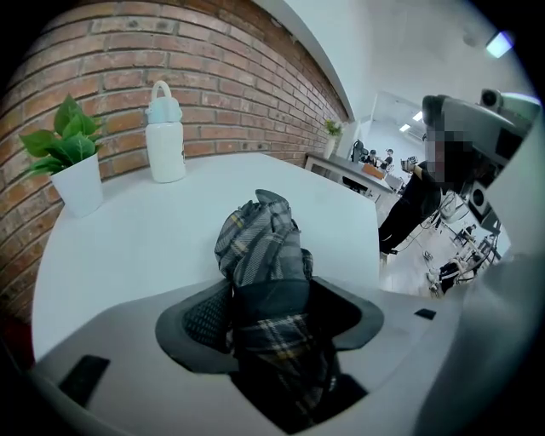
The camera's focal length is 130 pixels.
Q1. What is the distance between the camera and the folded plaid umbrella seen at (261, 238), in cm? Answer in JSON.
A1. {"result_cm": 7.8}

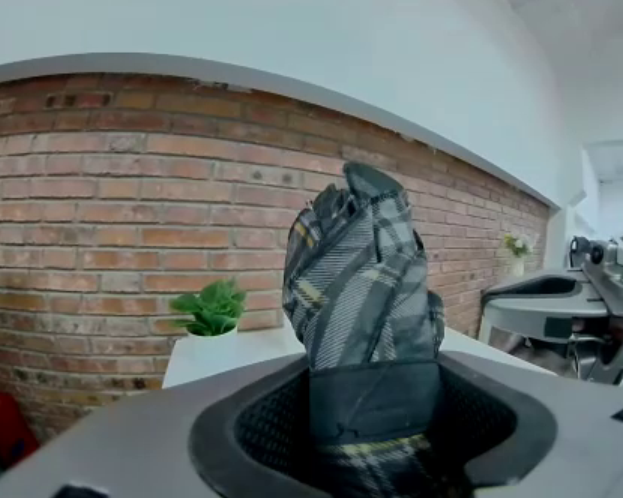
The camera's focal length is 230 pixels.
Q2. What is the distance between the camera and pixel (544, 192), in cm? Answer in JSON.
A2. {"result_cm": 110.9}

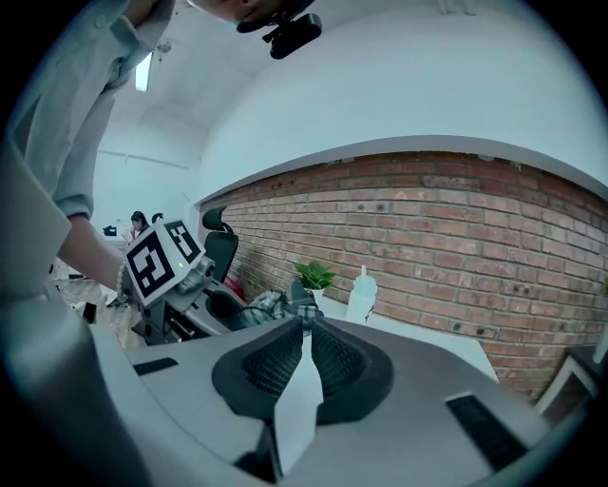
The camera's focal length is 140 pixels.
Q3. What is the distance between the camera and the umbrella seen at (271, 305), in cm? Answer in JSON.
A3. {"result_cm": 17.0}

